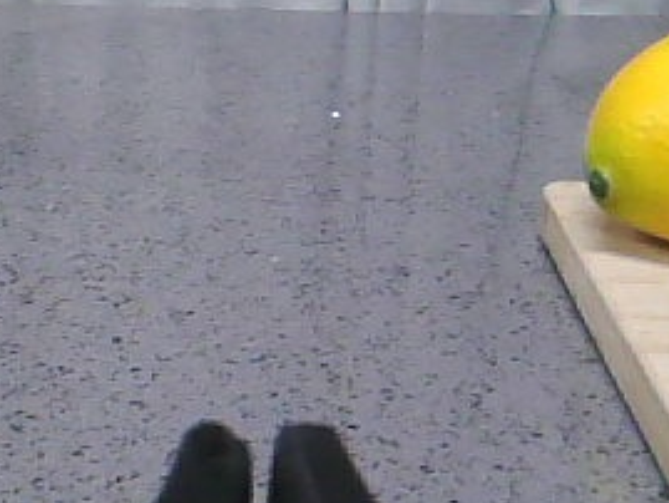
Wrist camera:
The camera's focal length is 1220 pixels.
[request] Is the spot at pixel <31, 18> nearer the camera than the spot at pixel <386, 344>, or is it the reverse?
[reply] spot at pixel <386, 344>
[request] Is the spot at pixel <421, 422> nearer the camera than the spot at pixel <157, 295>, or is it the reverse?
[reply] spot at pixel <421, 422>
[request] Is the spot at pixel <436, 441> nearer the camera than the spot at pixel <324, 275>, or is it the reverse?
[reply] spot at pixel <436, 441>
